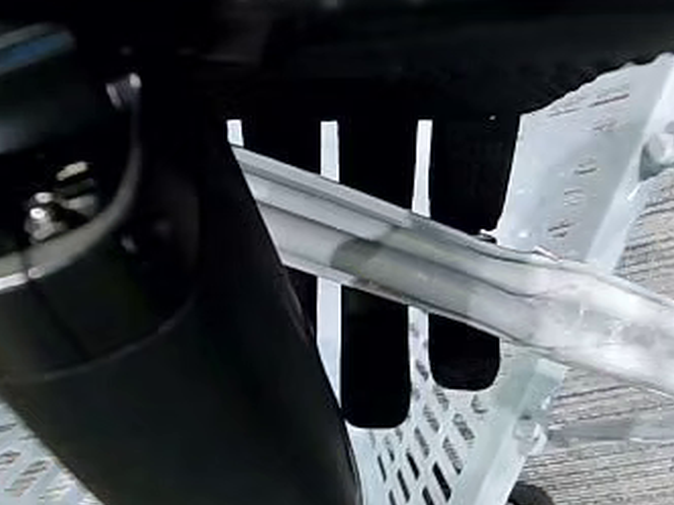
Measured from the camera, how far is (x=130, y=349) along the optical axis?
0.206 ft

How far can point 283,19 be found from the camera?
5.7 cm

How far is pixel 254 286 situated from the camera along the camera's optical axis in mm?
71

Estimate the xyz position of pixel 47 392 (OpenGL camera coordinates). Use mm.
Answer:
(-31, -15, -65)

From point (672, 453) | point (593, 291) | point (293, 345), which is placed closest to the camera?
point (293, 345)

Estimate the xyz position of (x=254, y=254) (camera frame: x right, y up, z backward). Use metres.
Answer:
(-0.009, 0.000, -0.071)

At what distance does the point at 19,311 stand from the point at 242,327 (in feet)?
0.075

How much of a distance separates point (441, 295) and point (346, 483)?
35 millimetres

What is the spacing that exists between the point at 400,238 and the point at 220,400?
1.66 inches

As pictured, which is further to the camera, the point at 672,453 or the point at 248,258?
the point at 672,453

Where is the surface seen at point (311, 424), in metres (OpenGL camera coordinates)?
(-0.004, -0.025, -0.086)

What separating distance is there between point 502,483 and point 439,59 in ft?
0.731

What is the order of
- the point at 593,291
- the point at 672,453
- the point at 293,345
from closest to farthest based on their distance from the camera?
the point at 293,345, the point at 593,291, the point at 672,453

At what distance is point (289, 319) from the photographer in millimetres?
78

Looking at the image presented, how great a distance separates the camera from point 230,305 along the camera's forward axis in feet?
0.222

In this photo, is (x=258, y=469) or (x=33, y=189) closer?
(x=33, y=189)

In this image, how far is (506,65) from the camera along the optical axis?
0.068 meters

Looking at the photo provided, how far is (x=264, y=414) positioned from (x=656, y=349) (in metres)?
0.082

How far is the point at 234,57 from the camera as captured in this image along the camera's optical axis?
0.062 m

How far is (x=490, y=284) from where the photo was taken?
0.103 m

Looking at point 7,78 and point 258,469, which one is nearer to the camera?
point 7,78

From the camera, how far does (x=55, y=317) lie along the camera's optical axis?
0.191 feet
